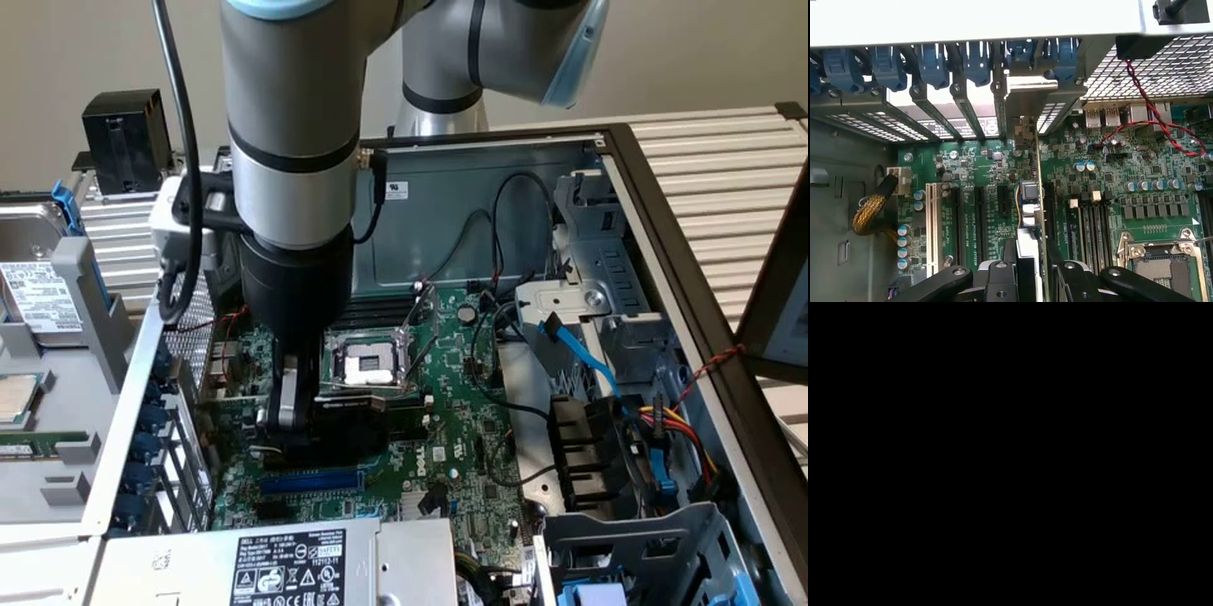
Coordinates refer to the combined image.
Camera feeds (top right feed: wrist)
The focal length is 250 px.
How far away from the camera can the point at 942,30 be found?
0.274 ft

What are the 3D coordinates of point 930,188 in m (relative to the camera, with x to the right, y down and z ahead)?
(-0.069, 0.029, 0.211)

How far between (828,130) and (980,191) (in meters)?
0.12

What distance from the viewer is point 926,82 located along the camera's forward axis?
0.380 ft

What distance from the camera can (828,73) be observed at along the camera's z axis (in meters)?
0.11

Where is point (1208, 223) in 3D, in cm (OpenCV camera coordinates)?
(17.7, 6.2, 21.9)

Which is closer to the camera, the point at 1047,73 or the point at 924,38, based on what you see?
the point at 924,38

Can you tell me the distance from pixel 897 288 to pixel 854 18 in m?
0.19

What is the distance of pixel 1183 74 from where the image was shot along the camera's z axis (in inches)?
6.19

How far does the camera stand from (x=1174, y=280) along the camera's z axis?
21.4 centimetres

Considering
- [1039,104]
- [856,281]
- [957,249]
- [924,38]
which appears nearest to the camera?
[924,38]

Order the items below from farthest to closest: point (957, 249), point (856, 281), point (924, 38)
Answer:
point (957, 249) → point (856, 281) → point (924, 38)

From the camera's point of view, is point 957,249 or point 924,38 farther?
point 957,249

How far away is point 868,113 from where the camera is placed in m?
0.14

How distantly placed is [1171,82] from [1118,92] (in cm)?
3.4

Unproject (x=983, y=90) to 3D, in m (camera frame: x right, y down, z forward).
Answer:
(-0.014, -0.032, 0.126)

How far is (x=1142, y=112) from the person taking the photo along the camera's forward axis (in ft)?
0.68

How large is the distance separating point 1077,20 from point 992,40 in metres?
0.03

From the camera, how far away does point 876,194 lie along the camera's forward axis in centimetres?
16.1

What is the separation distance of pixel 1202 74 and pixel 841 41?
198mm

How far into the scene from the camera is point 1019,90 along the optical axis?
4.68 inches

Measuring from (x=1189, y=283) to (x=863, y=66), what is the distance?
29.3 cm

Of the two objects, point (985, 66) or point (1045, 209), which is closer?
point (985, 66)
